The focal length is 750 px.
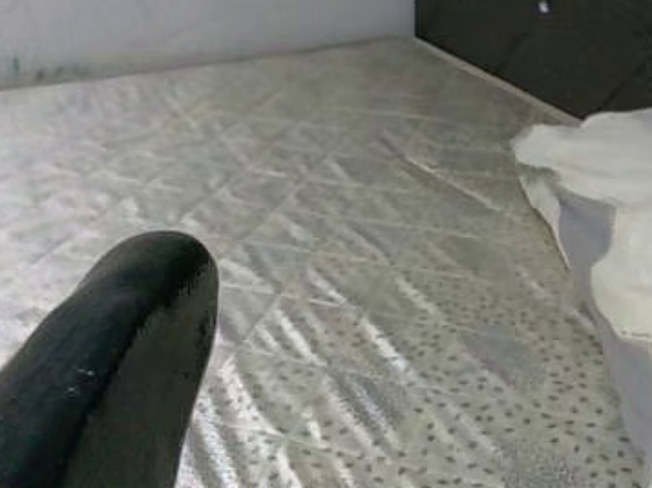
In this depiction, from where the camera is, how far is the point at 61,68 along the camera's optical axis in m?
1.326

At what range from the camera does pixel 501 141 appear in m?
1.122

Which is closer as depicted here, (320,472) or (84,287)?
(84,287)

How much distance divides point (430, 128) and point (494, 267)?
39.5cm

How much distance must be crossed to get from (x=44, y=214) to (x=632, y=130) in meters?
0.706

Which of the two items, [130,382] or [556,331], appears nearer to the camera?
[130,382]

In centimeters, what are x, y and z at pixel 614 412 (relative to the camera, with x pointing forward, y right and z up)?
(63.0, 25.6, -15.0)

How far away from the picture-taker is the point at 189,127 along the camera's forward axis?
3.788 feet

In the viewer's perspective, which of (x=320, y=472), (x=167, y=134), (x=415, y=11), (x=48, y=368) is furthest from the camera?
(x=415, y=11)

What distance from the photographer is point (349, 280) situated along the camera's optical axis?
0.806m

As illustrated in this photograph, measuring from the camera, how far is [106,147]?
1.092m

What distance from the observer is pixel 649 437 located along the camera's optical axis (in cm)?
53.9

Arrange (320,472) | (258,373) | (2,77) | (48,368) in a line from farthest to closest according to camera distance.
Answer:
(2,77), (258,373), (320,472), (48,368)

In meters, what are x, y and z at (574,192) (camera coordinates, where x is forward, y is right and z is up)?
(0.774, 0.269, 0.055)

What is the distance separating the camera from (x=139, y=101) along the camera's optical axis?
124.6cm

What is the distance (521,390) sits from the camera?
657 millimetres

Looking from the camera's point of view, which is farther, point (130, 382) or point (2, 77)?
point (2, 77)

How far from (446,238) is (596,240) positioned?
8.36 inches

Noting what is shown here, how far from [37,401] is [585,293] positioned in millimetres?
694

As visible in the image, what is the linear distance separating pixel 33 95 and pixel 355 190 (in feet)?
1.985

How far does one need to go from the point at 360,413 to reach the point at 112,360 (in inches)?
22.81

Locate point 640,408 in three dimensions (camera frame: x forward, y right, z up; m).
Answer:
(0.563, 0.250, -0.131)

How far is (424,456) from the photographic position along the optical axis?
23.31 inches
